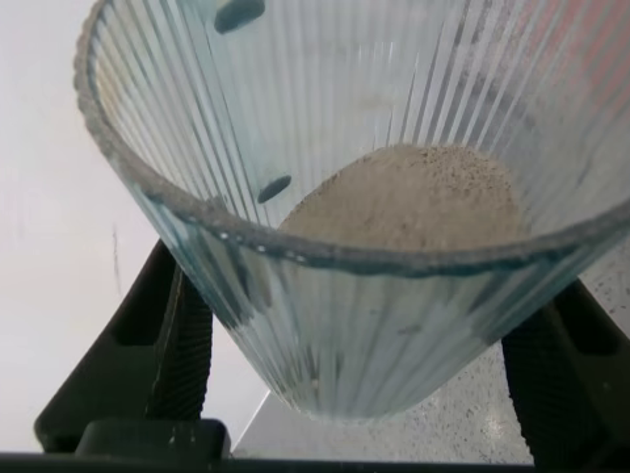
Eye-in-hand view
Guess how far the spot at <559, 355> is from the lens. I'd say 7.8 cm.
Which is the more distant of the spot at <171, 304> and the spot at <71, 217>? I think the spot at <71, 217>.
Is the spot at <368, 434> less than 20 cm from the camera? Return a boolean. False
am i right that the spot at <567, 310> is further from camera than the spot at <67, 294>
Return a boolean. False
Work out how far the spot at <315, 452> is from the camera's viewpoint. Somewhere near 58.4 cm.
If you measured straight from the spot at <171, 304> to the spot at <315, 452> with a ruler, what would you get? Roughly 57.4 cm in a straight line.
